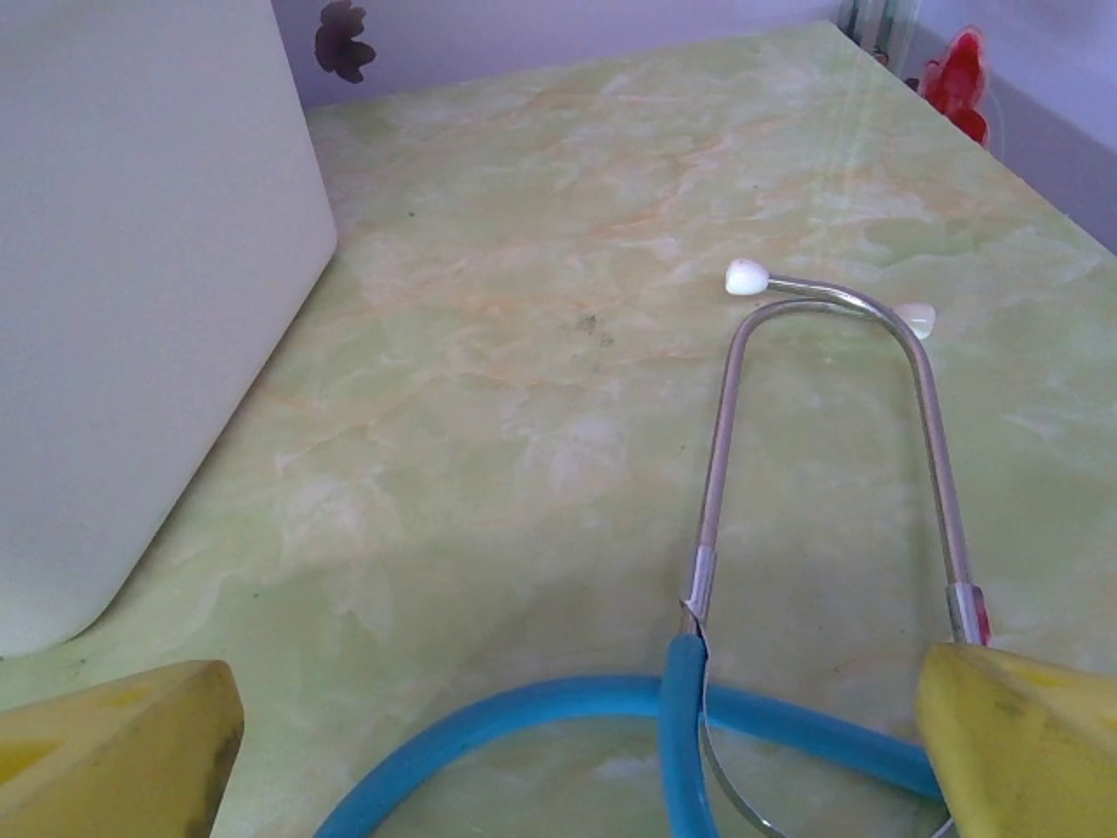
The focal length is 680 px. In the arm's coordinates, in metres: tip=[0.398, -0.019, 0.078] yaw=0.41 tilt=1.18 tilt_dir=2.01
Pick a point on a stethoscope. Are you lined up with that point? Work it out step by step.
Stethoscope: pixel (685, 716)
Going straight down, the gripper lands at: (603, 808)
Error right in the picture ≈ 0.018 m
Error up in the picture ≈ 0.013 m
Picture right, in the arm's axes = (cos(yaw), sin(yaw)) = (cos(0.41), sin(0.41)) = (0.917, 0.399)
Picture up, in the arm's axes = (-sin(yaw), cos(yaw)) = (-0.399, 0.917)
Move = error right * picture right + error up * picture up = 0.018 * (0.917, 0.399) + 0.013 * (-0.399, 0.917) = (0.011, 0.019) m
Goal = tip + move = (0.398, -0.019) + (0.011, 0.019) = (0.409, 0.000) m
Length of the move = sqrt(0.011^2 + 0.019^2) = 0.022 m
Lined up (within 0.02 m)? 0.022 >= 0.02, so no
